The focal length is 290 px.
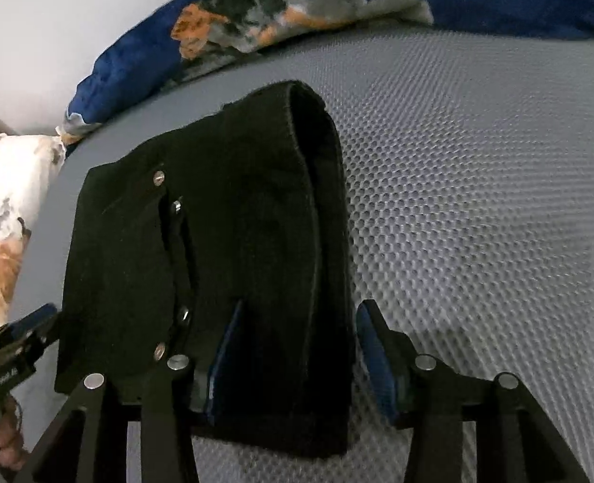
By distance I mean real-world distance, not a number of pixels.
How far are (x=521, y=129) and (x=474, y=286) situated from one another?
12.0 centimetres

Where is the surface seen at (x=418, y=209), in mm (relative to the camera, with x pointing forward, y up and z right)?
(151, 17, 67)

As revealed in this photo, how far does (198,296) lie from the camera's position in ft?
0.471

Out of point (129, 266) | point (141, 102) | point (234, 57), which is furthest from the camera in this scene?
point (141, 102)

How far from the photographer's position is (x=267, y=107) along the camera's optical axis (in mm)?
125

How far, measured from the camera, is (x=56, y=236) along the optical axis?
12.51 inches

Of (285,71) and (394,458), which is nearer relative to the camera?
(394,458)

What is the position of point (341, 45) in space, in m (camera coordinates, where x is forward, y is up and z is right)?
(0.251, 0.204, 0.047)

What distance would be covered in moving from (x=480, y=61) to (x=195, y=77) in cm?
34.0

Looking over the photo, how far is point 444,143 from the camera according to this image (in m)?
0.161

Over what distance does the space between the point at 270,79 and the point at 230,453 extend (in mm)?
312

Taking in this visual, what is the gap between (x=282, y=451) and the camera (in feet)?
0.373

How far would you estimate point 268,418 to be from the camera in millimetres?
114

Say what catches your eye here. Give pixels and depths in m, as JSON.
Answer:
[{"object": "pants", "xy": [215, 250], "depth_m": 0.145}]

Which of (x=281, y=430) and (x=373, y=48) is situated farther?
(x=373, y=48)

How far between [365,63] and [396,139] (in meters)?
0.106

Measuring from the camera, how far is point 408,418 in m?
0.063

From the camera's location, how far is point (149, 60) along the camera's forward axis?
0.292 meters
